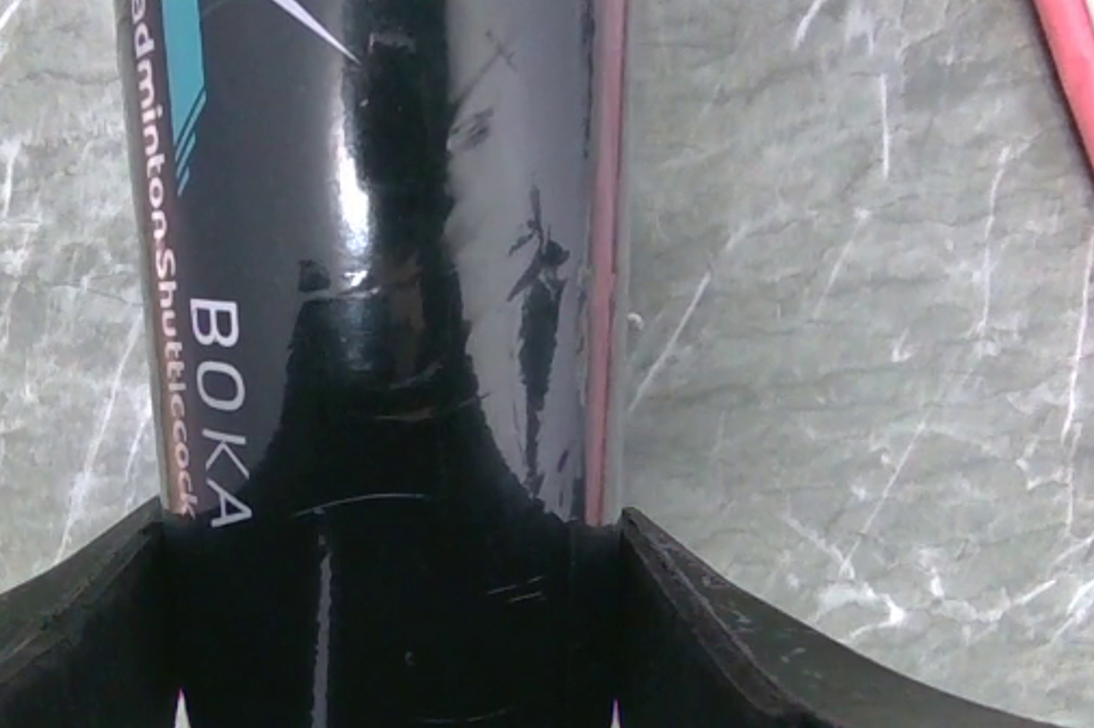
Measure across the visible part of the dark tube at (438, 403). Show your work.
Actual size ~ 5.7 cm
Endpoints: (159, 403), (609, 403)
Apparent size = 609 - 159 = 450 px
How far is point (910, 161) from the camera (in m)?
0.20
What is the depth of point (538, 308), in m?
0.11
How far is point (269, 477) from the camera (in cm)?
10.7
